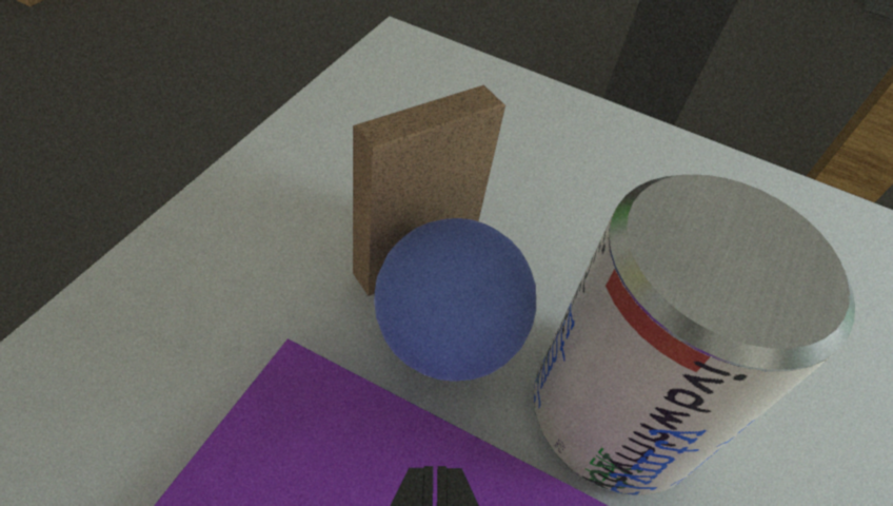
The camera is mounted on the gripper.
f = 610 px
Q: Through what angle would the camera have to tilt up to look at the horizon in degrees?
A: 50°
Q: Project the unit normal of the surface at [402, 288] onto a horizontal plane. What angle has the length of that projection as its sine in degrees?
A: 50°
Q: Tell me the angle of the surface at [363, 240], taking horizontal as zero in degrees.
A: 90°
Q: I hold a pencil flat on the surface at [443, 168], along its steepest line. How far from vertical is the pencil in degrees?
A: 0°
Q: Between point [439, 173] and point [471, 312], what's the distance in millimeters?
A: 64 mm
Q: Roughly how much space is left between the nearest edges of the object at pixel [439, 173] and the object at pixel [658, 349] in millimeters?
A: 67 mm
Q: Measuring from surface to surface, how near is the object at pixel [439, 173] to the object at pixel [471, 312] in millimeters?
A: 5 mm
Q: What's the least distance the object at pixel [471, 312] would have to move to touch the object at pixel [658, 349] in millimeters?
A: 10 mm
